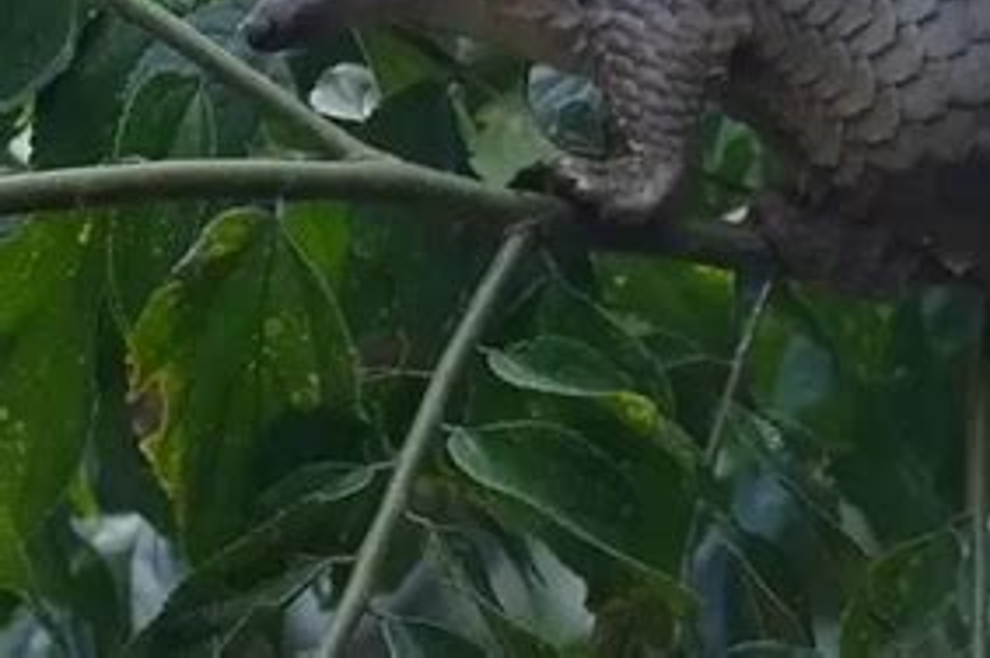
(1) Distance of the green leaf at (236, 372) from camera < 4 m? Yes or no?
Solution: Yes.
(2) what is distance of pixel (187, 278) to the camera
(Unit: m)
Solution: 2.13 m.
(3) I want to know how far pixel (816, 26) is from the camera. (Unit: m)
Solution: 2.20 m.
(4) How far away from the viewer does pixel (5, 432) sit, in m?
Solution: 2.14 m.
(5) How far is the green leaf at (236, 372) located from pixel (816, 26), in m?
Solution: 0.28 m.
